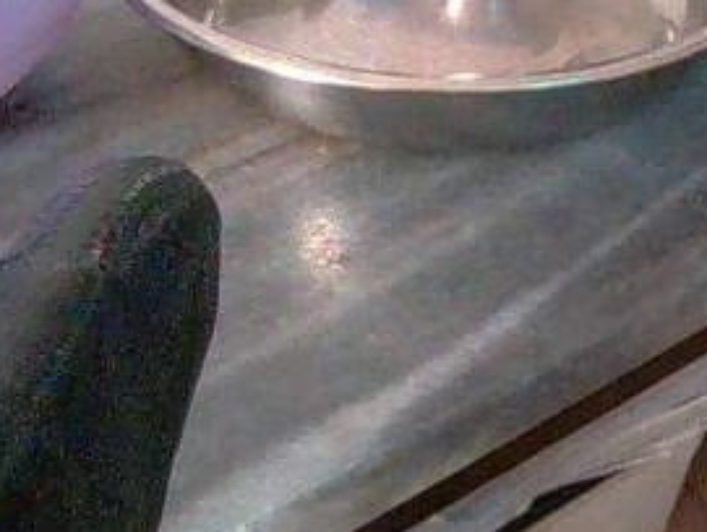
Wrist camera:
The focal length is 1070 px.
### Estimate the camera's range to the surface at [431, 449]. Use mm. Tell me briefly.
The surface at [431, 449] is at a depth of 171 mm.

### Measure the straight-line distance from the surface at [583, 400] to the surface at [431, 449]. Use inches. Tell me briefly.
The surface at [431, 449] lies at a distance from the surface at [583, 400] of about 1.2 in.

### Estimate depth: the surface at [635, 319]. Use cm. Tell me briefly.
In this image, the depth of the surface at [635, 319] is roughly 18.8 cm.

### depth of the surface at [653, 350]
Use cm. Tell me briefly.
In camera coordinates, the surface at [653, 350] has a depth of 19.1 cm.

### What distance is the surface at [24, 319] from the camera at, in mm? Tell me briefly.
The surface at [24, 319] sits 73 mm from the camera.

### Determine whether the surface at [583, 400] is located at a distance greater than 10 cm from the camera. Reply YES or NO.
YES

